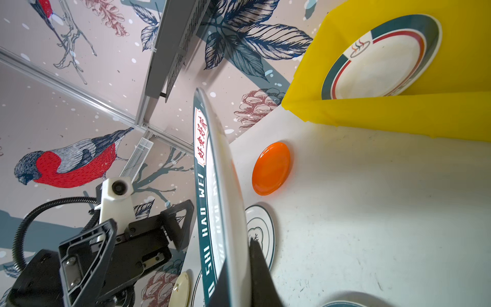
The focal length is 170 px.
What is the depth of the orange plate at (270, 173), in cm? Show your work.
Physical size ≈ 14.8 cm
Edge pixels: (263, 195), (280, 142)
Size in pixels = √((280 − 263)² + (195 − 142)²) = 56 px
Depth = focal length × physical size ÷ size in pixels = 170 × 14.8 ÷ 56 = 44.9 cm
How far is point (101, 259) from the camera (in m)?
0.162
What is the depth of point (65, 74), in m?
0.713
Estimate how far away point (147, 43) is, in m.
0.558
